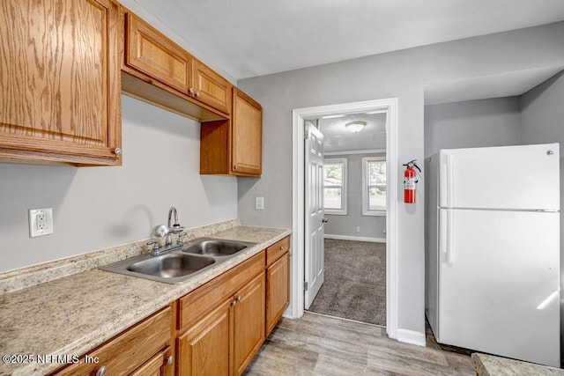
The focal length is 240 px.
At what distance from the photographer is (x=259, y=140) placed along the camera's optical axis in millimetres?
2498

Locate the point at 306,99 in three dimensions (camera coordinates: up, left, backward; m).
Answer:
(0.89, -0.24, -2.41)

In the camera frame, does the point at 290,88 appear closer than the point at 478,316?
No

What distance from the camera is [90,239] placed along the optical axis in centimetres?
132

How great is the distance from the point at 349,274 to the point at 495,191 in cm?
237

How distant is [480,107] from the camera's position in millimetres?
2508

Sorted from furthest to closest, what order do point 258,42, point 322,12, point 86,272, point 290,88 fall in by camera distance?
point 290,88 → point 258,42 → point 322,12 → point 86,272

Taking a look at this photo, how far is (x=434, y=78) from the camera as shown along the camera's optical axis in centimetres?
203

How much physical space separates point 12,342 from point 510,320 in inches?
108

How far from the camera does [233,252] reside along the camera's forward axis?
6.16 feet

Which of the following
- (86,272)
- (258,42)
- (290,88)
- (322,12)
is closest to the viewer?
(86,272)

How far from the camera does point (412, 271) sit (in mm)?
2068

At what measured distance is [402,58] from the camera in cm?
211

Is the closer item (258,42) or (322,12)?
(322,12)

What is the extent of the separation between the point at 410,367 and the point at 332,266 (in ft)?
7.64

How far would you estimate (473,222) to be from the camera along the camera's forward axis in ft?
6.12

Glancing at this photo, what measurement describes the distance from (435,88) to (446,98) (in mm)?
374

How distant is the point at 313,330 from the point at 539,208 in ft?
6.65

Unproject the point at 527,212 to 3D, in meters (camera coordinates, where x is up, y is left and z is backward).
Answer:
(-0.18, -1.79, -1.76)

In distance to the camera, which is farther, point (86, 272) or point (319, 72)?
point (319, 72)

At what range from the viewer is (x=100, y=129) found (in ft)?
3.49

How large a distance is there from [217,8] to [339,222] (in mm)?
5506

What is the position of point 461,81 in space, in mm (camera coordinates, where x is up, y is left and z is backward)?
(890, -1497, -2008)
